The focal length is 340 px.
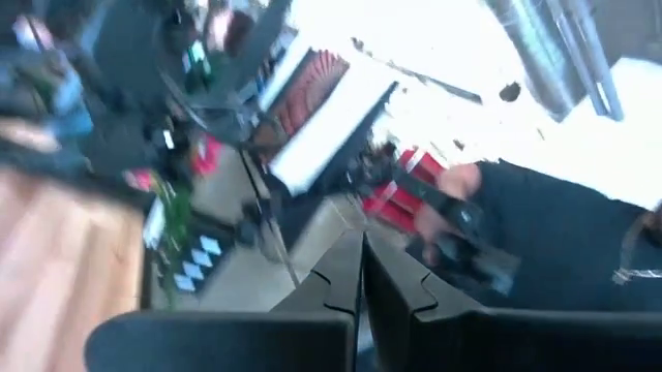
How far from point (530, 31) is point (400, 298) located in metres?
3.126

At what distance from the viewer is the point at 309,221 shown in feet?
9.056

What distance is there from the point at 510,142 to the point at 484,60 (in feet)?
3.160

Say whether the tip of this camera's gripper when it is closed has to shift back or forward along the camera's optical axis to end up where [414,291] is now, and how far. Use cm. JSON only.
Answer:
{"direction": "back", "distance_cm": 4.4}

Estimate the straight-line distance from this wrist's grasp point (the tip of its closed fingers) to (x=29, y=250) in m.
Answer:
0.605

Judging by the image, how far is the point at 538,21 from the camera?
2.403 metres

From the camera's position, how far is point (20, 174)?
606 millimetres

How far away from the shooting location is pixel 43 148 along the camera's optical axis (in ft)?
2.220

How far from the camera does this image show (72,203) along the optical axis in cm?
62.9

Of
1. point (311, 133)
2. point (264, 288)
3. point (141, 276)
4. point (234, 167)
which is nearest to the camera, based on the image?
point (141, 276)

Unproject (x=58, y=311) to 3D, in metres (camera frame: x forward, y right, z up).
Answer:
(0.447, -0.370, -0.166)

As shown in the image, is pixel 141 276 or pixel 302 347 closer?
pixel 302 347

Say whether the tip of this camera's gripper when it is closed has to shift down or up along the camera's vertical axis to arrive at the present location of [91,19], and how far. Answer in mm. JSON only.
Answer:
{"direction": "up", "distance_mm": 122}

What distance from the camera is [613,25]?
7.177 feet

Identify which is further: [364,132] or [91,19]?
[364,132]

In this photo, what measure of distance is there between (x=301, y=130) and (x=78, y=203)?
265.3 cm

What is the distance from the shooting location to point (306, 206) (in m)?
2.801

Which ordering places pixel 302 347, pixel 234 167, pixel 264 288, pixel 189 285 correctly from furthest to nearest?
pixel 234 167
pixel 264 288
pixel 189 285
pixel 302 347

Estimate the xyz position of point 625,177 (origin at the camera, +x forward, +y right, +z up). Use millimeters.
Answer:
(2597, 2291, 91)

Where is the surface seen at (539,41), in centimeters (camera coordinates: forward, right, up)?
(256.0, 159.4, 113.6)

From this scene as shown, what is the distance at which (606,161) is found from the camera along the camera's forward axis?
107.18 inches

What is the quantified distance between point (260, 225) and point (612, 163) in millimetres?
3071

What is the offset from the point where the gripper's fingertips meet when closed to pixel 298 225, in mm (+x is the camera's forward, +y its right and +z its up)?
(2707, -301, -292)

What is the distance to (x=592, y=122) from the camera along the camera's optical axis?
2.900 metres

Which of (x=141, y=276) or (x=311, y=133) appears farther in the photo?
(x=311, y=133)

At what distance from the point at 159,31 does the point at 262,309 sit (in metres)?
2.194

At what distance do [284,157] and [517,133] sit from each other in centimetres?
247.8
